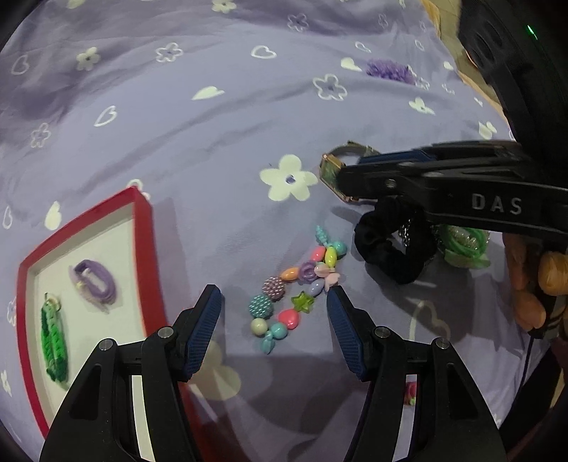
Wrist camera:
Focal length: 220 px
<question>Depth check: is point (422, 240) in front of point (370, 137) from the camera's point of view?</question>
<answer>yes</answer>
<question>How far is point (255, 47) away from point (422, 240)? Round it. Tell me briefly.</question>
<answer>Straight line: 35 cm.</answer>
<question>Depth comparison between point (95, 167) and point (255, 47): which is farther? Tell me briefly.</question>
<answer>Point (255, 47) is deeper.</answer>
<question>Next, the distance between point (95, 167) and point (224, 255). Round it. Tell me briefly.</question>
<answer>Approximately 19 cm.</answer>
